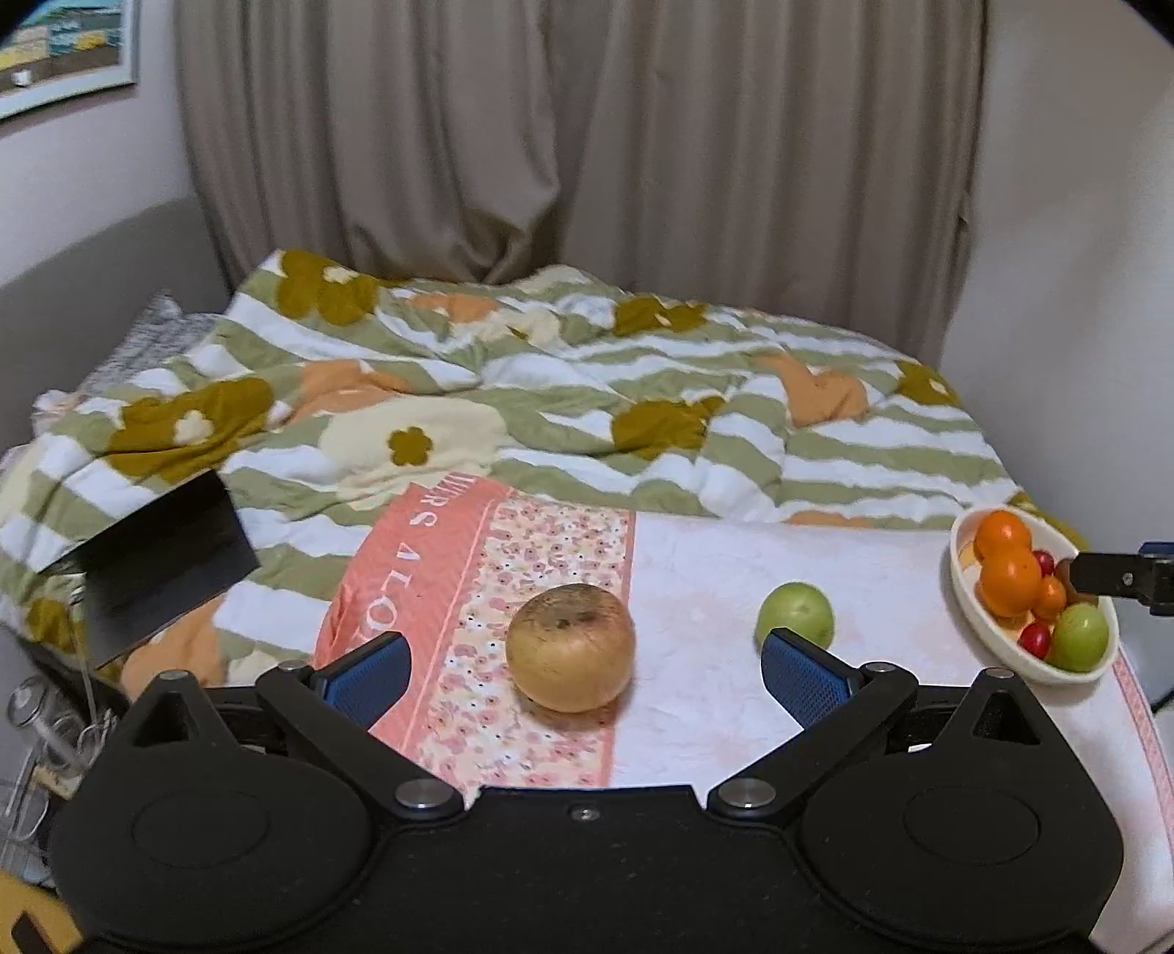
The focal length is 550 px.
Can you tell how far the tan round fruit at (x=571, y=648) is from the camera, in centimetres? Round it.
about 27 centimetres
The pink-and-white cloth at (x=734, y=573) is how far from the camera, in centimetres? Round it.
about 39 centimetres
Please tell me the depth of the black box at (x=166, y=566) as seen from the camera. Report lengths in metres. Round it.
about 0.59 metres
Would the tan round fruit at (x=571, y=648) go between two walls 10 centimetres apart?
yes
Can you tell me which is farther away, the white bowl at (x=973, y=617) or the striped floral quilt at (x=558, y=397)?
the striped floral quilt
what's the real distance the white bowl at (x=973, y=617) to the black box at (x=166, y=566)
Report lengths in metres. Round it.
about 0.91 metres
